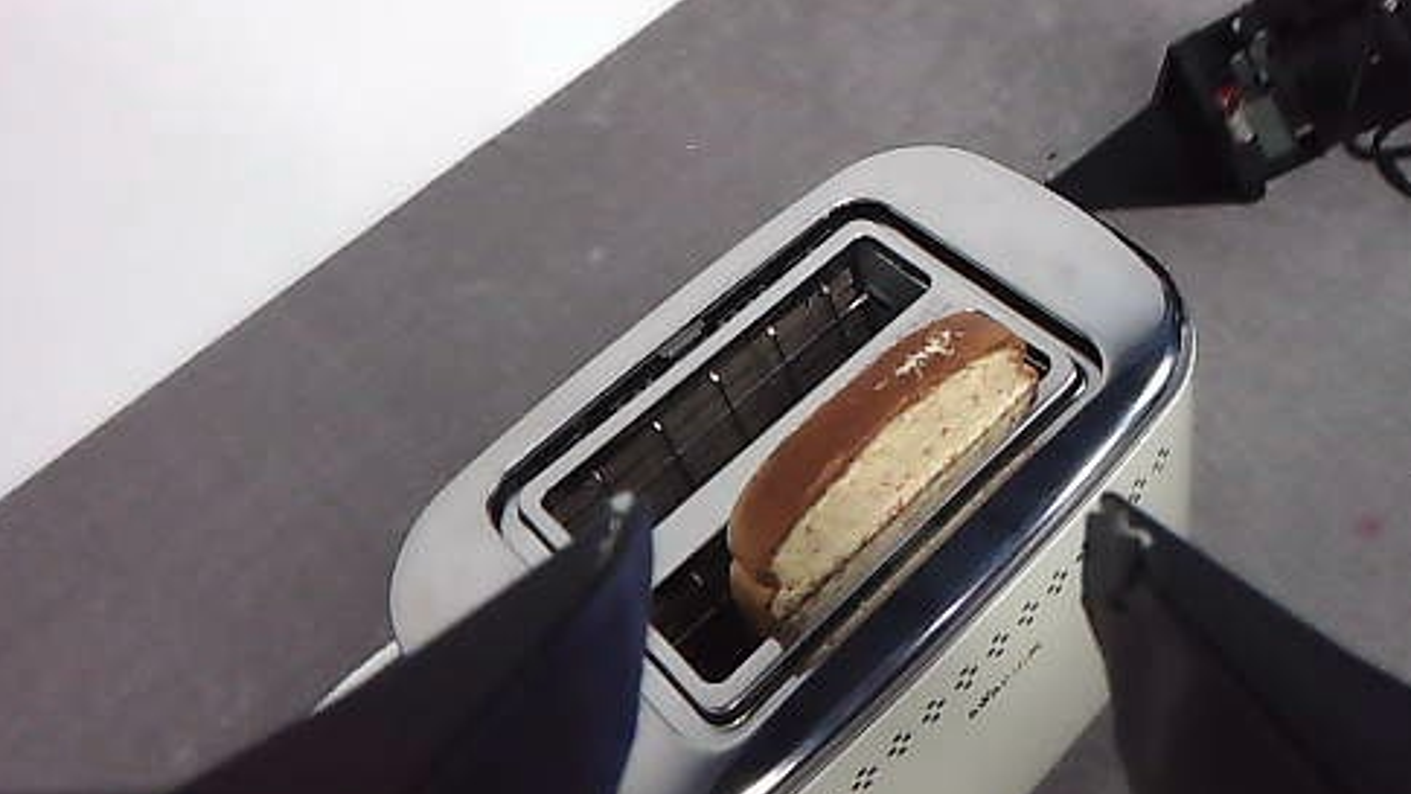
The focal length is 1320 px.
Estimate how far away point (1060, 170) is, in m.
0.709
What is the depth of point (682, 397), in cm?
44.1
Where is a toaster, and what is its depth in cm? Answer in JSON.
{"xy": [813, 775], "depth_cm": 35.1}
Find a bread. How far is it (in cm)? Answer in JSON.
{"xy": [885, 449], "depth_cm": 36.1}
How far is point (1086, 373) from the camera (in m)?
0.412
